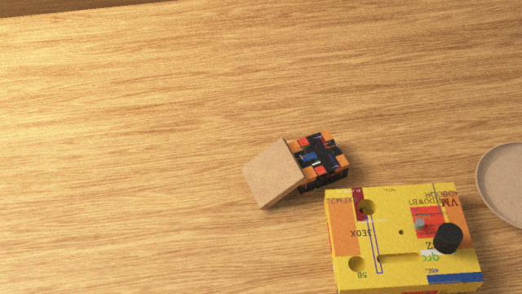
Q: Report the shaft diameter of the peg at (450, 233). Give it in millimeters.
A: 29 millimeters
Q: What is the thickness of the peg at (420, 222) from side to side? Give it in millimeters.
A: 11 millimeters
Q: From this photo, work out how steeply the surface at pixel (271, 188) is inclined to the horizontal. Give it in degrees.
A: 31 degrees
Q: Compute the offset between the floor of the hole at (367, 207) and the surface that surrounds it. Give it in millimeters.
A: 23 millimeters
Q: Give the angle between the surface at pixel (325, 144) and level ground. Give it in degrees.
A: 0 degrees
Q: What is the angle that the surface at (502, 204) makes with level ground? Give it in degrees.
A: 0 degrees
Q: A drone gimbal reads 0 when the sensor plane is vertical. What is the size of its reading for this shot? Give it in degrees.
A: 53 degrees
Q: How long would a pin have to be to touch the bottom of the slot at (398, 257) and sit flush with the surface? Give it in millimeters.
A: 8 millimeters
